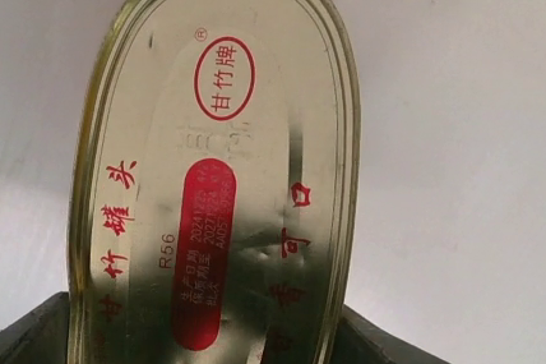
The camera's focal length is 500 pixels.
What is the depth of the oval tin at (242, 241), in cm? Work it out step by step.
Actual size ≈ 6.9 cm
Edges: (70, 226), (348, 251)
Size in the image = √((348 - 70)² + (251 - 226)²) = 279 px
Distance = focal length · actual size / size in the image = 500 · 6.9 / 279 = 12.4 cm
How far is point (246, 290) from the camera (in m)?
0.119
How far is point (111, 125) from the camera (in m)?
0.119
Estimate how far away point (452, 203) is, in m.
0.193
